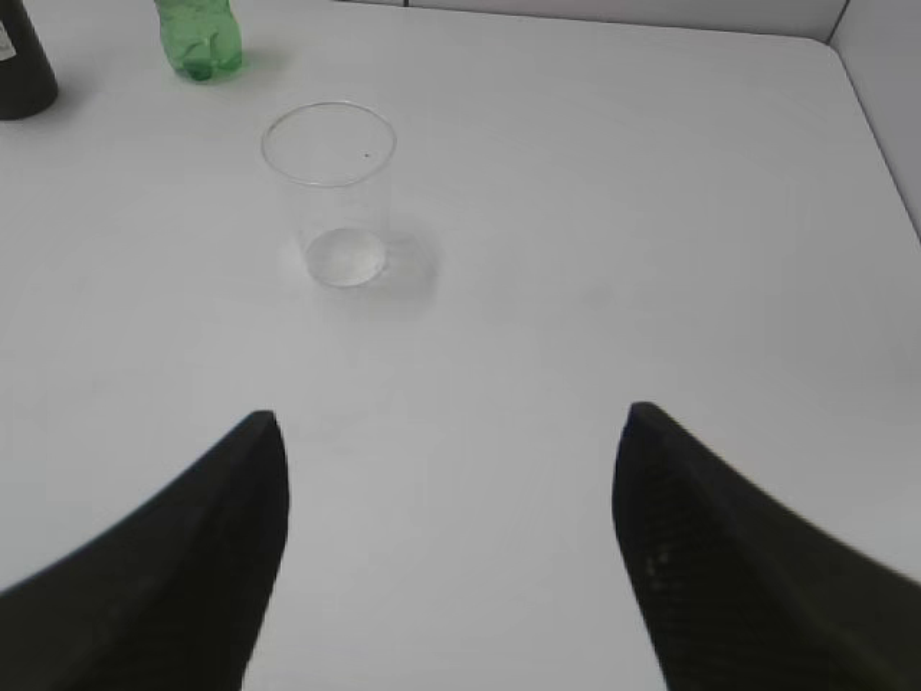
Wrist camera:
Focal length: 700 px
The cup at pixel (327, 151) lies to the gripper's left.
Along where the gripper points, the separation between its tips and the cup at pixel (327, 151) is 34 cm.
